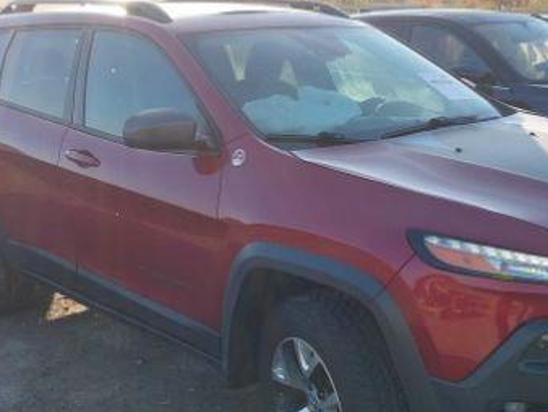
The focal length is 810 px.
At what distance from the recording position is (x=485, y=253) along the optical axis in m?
2.42

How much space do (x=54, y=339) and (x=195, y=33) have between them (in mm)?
2149

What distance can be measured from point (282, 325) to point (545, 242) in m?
1.01

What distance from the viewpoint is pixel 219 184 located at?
314 centimetres

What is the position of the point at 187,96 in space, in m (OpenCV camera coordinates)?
(-0.35, -0.44, 3.38)

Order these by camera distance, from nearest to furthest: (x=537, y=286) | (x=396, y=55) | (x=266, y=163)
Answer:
(x=537, y=286) < (x=266, y=163) < (x=396, y=55)

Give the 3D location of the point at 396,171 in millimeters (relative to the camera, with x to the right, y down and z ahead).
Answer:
(430, -122, 2829)

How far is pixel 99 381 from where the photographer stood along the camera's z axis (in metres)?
4.21

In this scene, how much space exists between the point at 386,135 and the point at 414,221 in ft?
2.73

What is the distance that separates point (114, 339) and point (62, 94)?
57.3 inches

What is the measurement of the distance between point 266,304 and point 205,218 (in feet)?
1.35

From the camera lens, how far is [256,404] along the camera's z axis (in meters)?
3.86

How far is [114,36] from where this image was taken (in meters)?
3.86

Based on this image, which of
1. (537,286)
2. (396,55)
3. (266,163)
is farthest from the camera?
(396,55)

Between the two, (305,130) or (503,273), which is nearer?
(503,273)

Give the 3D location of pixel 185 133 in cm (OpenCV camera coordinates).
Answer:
(-33, -27, 311)

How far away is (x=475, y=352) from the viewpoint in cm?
239

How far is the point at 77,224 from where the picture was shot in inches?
155

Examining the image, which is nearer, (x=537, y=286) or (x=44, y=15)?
(x=537, y=286)

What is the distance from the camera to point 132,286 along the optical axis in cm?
367

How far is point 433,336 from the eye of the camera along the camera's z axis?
2438mm

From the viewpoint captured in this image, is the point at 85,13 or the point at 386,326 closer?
the point at 386,326

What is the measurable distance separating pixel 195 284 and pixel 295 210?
0.68 metres
